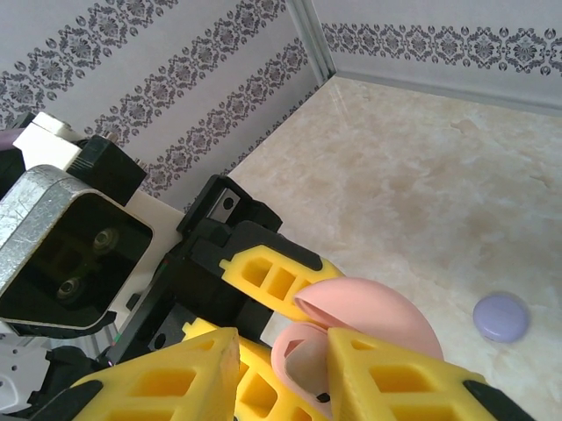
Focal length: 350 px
Query: Under 30 centimetres from the camera, the spot at (326,165)? Answer yes or no.
Result: No
Query: Please report the distance between the lens and the spot at (318,103).
Result: Approximately 78.0 centimetres
Query: For this image, is the camera closer to the spot at (539,121) or not, when compared with the spot at (404,48)? Answer yes or no.
Result: Yes
Query: Of the spot at (198,51) and the spot at (408,330), which sits deeper in the scene?
Result: The spot at (198,51)
Query: Find the distance between the spot at (123,13) and the camera.
Result: Approximately 58.9 centimetres
